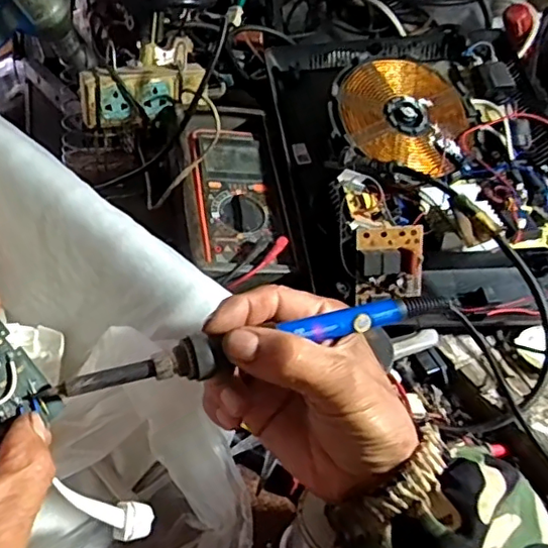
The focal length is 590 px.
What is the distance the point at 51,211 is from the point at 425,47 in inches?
20.62

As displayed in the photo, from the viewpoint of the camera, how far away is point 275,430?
12.99 inches

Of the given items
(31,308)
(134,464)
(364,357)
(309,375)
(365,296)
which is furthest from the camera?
(365,296)

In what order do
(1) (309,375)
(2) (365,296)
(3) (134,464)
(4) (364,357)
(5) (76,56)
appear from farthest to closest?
1. (5) (76,56)
2. (2) (365,296)
3. (3) (134,464)
4. (4) (364,357)
5. (1) (309,375)

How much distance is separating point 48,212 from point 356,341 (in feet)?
0.737

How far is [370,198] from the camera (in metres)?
0.538

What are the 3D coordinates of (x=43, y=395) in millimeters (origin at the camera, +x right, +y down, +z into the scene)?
(-107, 56, 266)

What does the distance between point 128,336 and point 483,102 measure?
0.496 metres

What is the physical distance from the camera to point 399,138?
608 millimetres

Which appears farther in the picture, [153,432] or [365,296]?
[365,296]

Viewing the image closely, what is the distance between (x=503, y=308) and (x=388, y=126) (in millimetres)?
205

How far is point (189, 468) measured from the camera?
351 mm

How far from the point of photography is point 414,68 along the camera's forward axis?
2.119 feet

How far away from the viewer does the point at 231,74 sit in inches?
26.73

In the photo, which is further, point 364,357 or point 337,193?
point 337,193

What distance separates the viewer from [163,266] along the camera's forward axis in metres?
0.371

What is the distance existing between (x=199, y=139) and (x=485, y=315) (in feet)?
1.024

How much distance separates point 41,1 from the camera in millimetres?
507

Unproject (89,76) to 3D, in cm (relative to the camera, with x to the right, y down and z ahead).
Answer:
(-18.4, -19.8, 55.8)

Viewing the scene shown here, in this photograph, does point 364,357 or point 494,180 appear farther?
point 494,180

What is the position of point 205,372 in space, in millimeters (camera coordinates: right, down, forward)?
(-33, 46, 279)

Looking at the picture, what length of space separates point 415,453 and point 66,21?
0.488 m

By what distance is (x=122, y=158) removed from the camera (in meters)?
0.667
